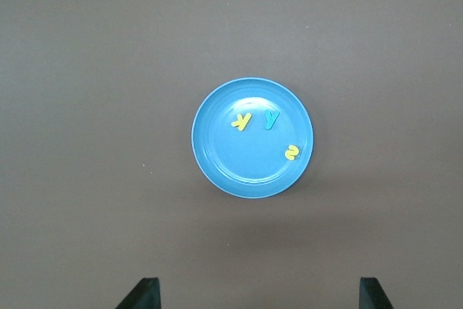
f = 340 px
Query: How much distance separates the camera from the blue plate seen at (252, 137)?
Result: 56.8 cm from the camera.
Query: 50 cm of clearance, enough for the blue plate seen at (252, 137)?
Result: yes
